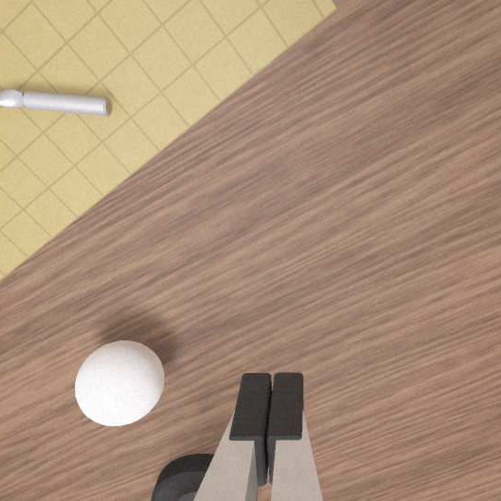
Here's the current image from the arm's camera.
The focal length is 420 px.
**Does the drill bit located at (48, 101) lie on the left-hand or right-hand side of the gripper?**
left

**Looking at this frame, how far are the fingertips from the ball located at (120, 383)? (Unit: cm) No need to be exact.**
20 cm

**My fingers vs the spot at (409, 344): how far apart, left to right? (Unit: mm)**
86 mm right

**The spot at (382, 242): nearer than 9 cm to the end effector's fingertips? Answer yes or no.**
no

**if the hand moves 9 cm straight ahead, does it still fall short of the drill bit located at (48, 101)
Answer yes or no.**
yes

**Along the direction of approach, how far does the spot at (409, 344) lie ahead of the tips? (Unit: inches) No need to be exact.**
7 in

